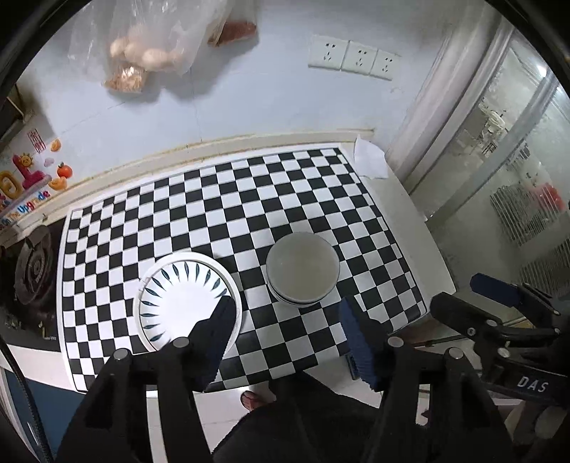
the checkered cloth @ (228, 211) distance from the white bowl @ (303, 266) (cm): 24
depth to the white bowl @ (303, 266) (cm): 34
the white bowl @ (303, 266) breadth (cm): 11
